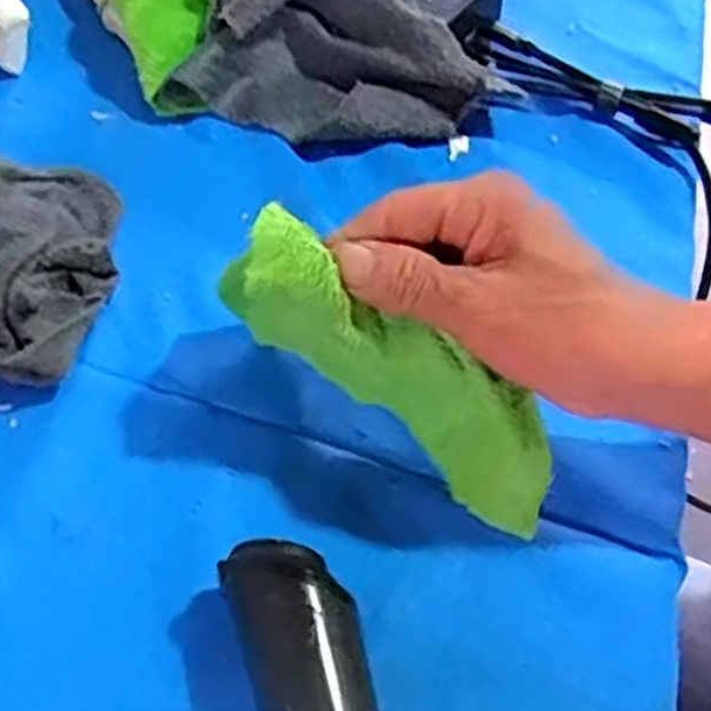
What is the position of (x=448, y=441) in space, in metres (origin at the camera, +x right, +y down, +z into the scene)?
(0.036, 0.034, 0.360)

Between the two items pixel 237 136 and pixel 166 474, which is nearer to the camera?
pixel 166 474

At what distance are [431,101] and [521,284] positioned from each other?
8.05 inches

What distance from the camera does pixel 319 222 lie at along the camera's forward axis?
0.461 m

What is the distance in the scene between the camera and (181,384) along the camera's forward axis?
402 mm

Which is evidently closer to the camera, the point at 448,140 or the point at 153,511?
the point at 153,511

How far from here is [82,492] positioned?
14.73 inches

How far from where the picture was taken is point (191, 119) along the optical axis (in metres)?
0.492

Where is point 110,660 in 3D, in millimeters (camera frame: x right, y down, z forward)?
(-90, 112, 336)

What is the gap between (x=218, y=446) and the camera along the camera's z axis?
0.385m

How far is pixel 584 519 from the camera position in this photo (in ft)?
1.213

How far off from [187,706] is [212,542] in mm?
64

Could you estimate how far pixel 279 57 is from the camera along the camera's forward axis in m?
0.502

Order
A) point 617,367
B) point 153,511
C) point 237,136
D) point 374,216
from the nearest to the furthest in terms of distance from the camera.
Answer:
1. point 617,367
2. point 374,216
3. point 153,511
4. point 237,136

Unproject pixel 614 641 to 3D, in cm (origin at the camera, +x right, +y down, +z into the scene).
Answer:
(9.9, 10.9, 34.5)

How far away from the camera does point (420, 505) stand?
372 millimetres

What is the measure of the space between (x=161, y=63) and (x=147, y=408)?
191 mm

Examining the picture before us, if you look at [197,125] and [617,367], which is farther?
[197,125]

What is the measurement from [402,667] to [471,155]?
26.9 centimetres

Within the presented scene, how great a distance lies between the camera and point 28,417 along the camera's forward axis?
39.0 cm

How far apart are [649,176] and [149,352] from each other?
0.267m

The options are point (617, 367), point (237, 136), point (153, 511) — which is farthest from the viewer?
point (237, 136)

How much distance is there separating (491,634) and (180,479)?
139mm
